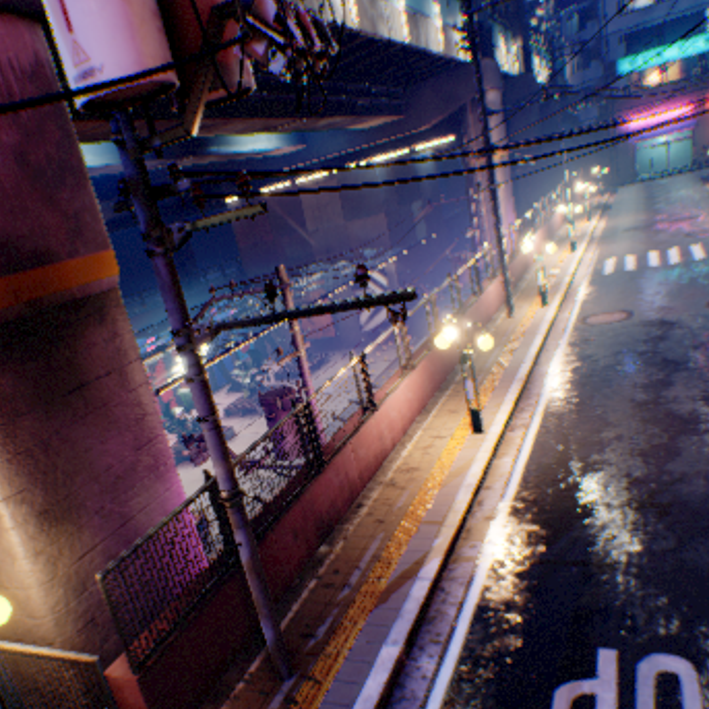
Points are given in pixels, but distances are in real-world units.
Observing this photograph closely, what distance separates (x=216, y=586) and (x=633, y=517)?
19.9 ft

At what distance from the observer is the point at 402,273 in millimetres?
48599

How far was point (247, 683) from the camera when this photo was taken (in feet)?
24.0

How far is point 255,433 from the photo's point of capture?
3602cm

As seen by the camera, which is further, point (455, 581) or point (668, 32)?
point (668, 32)

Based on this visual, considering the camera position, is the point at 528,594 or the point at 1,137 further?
the point at 528,594

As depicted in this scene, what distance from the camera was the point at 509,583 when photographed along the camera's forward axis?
8.70m

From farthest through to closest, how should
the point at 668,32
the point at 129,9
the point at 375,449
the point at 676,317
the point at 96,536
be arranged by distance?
the point at 668,32, the point at 676,317, the point at 375,449, the point at 96,536, the point at 129,9

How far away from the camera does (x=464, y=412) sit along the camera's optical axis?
14798 mm

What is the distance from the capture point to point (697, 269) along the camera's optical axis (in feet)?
79.8

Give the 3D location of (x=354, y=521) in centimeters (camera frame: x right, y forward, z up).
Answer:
(-3, 1078, -282)

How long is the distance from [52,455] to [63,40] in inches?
184

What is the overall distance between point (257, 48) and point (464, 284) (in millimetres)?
27501

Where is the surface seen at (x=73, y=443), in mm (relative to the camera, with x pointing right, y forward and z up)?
(-3540, 7899, -1130)

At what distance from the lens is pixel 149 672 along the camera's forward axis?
6.35m

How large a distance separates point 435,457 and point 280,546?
179 inches

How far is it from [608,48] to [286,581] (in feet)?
205

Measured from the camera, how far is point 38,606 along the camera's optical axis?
23.8ft

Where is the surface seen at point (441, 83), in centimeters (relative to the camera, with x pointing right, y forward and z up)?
(394, 3429, 1276)

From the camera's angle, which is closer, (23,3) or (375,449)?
(23,3)

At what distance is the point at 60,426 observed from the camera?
776cm

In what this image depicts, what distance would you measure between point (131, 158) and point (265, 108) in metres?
17.6

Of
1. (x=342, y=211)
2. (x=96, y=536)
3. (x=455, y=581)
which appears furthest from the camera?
(x=342, y=211)
